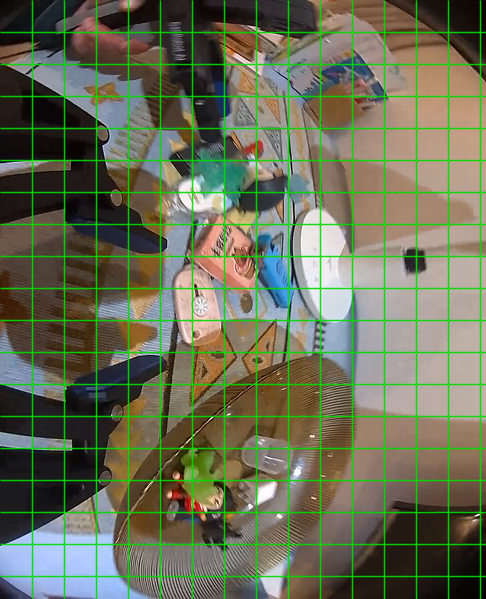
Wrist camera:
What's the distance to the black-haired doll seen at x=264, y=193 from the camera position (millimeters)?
171

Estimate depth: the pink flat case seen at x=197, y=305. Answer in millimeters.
164

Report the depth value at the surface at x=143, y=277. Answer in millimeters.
152

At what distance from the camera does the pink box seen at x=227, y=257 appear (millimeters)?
172

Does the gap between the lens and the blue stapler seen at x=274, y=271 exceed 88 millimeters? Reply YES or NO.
YES

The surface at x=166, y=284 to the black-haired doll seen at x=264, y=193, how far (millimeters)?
107

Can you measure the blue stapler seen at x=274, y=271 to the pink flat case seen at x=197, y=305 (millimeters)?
73

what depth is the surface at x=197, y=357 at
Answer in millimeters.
174

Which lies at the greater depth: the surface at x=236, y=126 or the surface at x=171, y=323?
surface at x=236, y=126

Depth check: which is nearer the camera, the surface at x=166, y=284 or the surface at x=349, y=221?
surface at x=166, y=284

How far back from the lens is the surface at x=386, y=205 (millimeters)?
309

